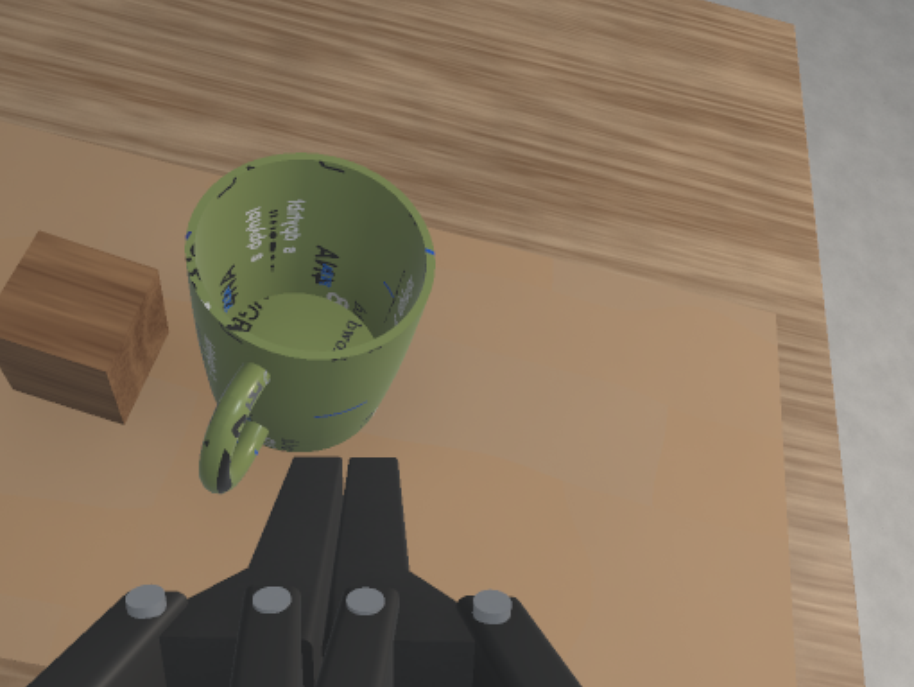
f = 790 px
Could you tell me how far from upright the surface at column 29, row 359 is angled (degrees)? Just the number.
0
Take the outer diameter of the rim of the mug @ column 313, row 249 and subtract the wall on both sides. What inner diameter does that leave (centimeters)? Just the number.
7.5
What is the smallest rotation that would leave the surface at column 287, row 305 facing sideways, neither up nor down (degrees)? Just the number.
90
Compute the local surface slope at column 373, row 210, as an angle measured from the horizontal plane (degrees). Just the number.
89
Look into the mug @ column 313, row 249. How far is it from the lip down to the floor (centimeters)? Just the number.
7.8
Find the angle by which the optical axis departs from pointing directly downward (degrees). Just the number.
33
